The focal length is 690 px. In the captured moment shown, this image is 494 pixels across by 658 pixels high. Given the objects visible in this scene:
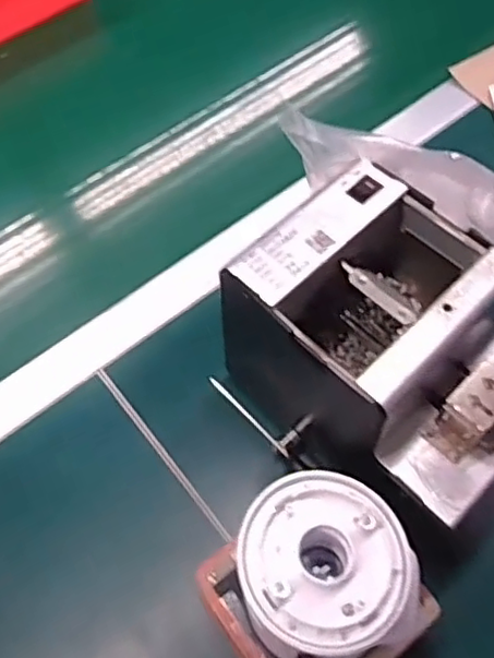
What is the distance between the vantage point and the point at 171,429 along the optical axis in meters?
0.506

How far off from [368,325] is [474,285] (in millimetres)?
89

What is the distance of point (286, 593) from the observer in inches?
12.85

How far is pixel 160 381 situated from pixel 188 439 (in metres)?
0.048

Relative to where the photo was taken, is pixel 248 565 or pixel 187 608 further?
pixel 187 608

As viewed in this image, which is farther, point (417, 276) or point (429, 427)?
point (417, 276)

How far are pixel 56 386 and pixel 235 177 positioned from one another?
246mm

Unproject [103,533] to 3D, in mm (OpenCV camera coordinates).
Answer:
(-100, 139, 490)

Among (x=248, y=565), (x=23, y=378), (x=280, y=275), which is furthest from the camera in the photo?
(x=23, y=378)

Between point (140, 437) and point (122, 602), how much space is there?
0.108 metres

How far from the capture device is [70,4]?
0.779 meters

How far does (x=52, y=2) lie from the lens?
760 millimetres

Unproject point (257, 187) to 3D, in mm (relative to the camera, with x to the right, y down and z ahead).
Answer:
(10, -132, 627)

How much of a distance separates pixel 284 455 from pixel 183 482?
7.3 cm

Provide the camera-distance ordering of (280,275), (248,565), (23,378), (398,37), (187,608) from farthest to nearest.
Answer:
(398,37) → (23,378) → (187,608) → (280,275) → (248,565)

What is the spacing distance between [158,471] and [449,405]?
20.9 centimetres

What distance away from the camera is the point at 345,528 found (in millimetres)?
345

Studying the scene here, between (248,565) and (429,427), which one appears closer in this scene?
(248,565)

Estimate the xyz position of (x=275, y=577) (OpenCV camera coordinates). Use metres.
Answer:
(0.012, 0.113, 0.334)

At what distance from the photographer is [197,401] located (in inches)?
20.02

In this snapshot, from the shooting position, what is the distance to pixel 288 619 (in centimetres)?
32.5

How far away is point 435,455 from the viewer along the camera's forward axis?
0.412 m

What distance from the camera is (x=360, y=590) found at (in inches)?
13.01
